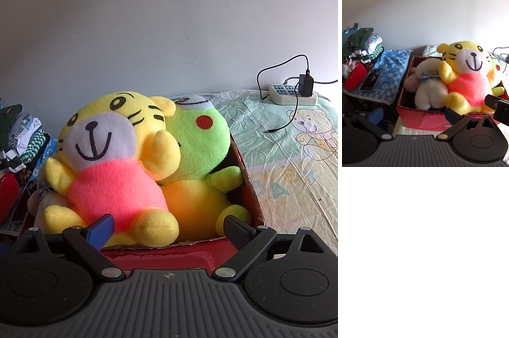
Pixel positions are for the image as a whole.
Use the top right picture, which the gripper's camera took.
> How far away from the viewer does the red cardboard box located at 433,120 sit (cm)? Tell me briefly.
Approximately 19.7 cm.
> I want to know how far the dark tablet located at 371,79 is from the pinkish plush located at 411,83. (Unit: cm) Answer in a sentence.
My estimate is 32.4 cm.
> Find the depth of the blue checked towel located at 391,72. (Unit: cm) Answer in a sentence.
It's roughly 48.9 cm from the lens.
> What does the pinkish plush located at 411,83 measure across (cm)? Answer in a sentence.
That'd be about 3.8 cm.
